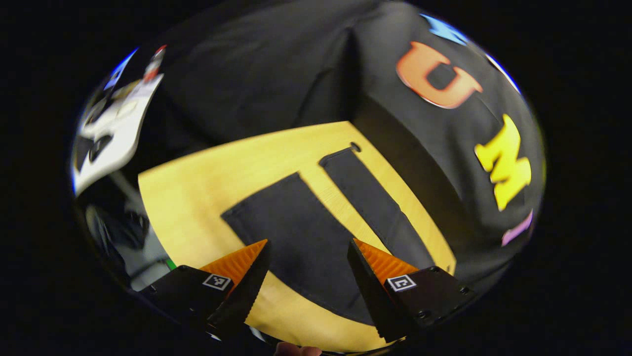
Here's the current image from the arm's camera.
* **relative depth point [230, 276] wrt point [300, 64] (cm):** -39.0
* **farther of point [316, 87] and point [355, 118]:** point [355, 118]
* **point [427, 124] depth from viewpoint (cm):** 47.0
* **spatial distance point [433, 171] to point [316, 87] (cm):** 64.7
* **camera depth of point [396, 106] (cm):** 51.5
